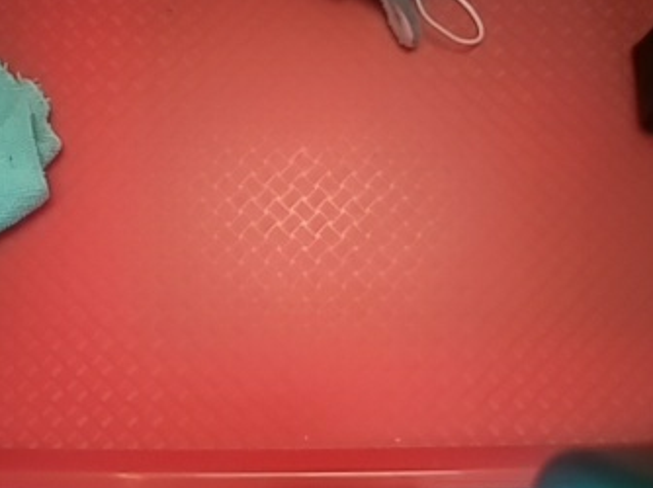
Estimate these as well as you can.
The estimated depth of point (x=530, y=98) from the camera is 31.8 centimetres.
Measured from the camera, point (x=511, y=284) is 30.0 centimetres away.
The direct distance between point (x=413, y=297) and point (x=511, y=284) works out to 4.6 centimetres.
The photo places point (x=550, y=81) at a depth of 32.0 centimetres.
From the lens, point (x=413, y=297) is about 29.6 centimetres away.
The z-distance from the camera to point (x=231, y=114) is 30.9 centimetres.
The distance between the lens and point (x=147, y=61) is 31.2 centimetres.
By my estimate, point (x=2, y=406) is 27.7 centimetres from the camera.
